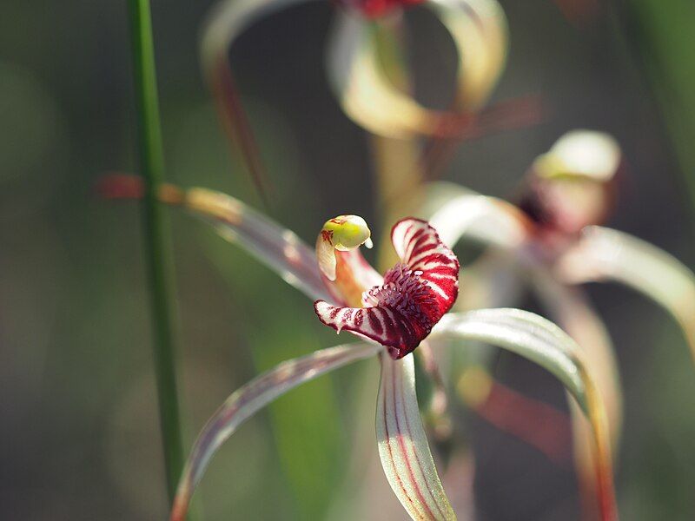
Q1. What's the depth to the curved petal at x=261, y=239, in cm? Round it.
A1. 12 centimetres.

